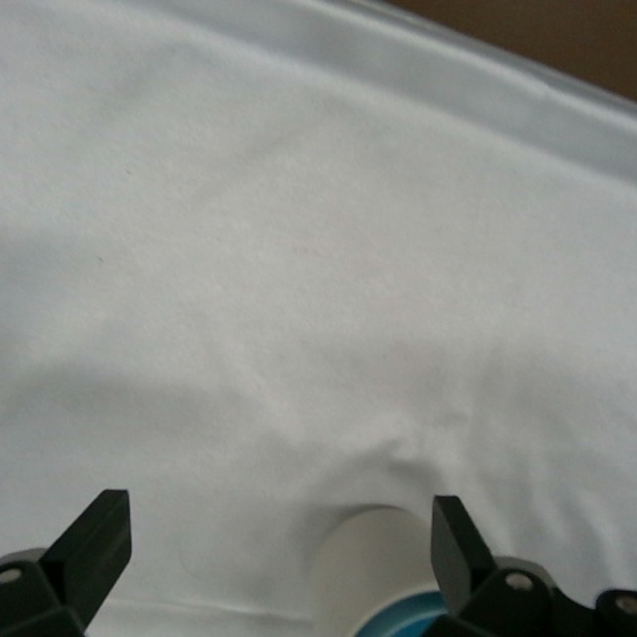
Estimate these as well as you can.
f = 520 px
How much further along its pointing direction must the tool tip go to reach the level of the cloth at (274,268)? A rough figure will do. 0.12 m
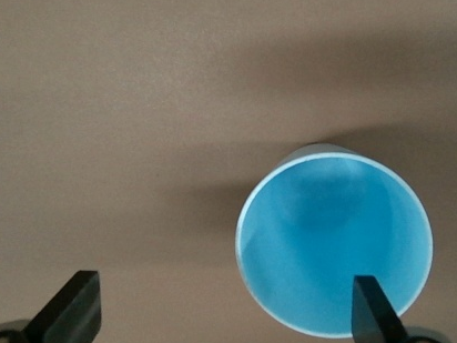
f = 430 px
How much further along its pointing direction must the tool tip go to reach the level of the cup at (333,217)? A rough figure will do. 0.08 m
